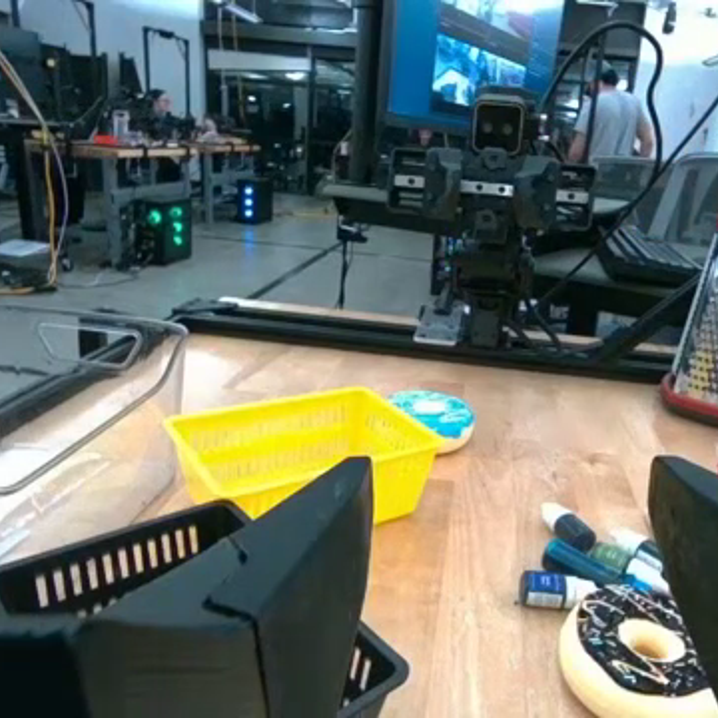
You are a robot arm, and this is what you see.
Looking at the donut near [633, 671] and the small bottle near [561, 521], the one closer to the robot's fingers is the donut.
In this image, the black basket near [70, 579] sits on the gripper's left.
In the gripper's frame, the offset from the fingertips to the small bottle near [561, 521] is 0.06 m right, 0.18 m down and 0.27 m forward.
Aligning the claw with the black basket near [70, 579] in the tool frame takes 0.18 m left and 0.13 m down.
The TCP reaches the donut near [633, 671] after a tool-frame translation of 0.07 m right, 0.18 m down and 0.13 m forward.
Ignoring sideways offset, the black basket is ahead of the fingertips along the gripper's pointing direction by 0.14 m.
